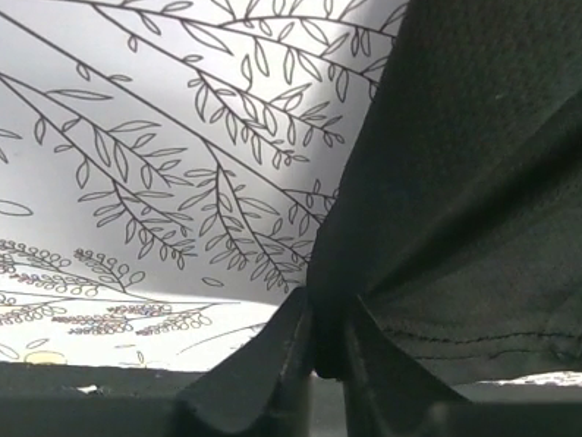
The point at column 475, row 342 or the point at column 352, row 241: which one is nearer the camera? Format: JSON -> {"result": "point at column 352, row 241"}
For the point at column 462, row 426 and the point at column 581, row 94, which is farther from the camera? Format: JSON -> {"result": "point at column 581, row 94"}
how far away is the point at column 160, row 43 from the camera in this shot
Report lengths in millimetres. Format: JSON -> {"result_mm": 89}
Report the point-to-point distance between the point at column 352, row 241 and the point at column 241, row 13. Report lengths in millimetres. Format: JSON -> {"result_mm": 55}
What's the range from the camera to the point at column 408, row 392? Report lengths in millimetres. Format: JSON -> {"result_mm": 79}
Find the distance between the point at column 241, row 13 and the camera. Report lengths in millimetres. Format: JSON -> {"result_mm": 87}
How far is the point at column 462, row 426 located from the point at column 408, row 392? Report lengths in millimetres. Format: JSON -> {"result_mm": 50}
